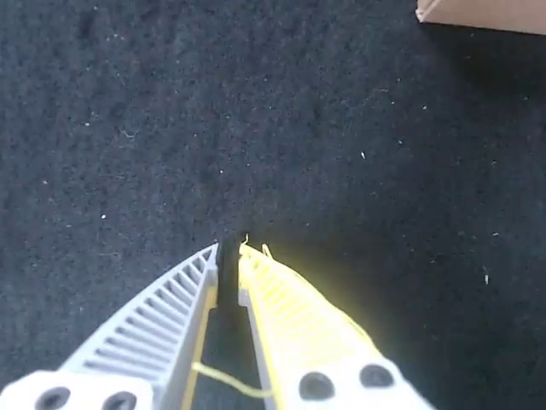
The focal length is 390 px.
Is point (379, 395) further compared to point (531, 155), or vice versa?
point (531, 155)

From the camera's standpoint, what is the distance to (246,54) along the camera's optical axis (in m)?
0.139

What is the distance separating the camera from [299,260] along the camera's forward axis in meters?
0.135

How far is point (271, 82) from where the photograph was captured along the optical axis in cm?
13.8

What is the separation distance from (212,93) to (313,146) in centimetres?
4.0

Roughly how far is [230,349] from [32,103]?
0.357ft

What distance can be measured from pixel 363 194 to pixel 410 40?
0.058m

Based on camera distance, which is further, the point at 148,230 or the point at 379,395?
the point at 148,230

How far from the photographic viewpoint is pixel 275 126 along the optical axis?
0.138 m

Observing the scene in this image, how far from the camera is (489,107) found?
5.53 inches

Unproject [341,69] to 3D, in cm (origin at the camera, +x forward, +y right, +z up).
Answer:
(13.9, 2.8, 4.7)

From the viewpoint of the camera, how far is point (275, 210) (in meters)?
0.136

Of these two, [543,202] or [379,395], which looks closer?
[379,395]

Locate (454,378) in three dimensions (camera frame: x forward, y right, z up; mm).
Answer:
(134, 66, -61)

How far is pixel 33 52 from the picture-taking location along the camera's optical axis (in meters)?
0.137

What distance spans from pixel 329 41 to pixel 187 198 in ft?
0.249

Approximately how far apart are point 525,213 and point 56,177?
16.5cm

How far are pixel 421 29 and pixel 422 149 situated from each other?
4.4 centimetres

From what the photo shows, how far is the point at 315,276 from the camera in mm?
134

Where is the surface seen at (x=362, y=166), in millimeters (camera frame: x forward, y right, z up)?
(138, 35, 12)

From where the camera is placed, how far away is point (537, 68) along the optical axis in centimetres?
14.2
